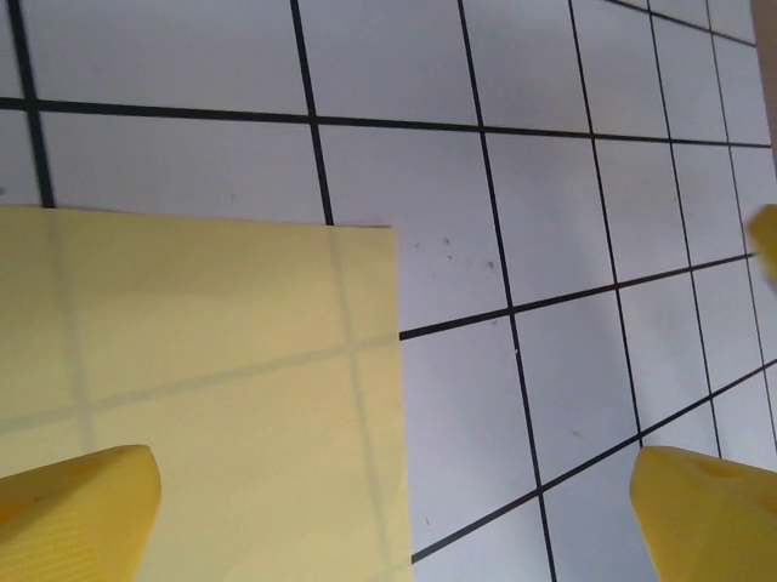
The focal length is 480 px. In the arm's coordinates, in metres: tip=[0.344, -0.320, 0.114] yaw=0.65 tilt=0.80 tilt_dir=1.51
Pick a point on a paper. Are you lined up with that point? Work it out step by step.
Paper: at (194, 364)
Going straight down, the gripper lands at: (236, 411)
Error right in the image ≈ -0.016 m
Error up in the image ≈ 0.017 m
Image right, in the arm's axes = (cos(yaw), sin(yaw)) = (cos(0.65), sin(0.65)) = (0.796, 0.605)
Image up, in the arm's axes = (-sin(yaw), cos(yaw)) = (-0.605, 0.796)
Move = error right × image right + error up × image up = -0.016 × (0.796, 0.605) + 0.017 × (-0.605, 0.796) = (-0.023, 0.004) m
Goal = tip + move = (0.344, -0.320) + (-0.023, 0.004) = (0.321, -0.316) m
Distance to move = √((-0.023)² + 0.004²) = 0.023 m
Lined up (within 0.02 m)? 0.023 ≥ 0.02, so no
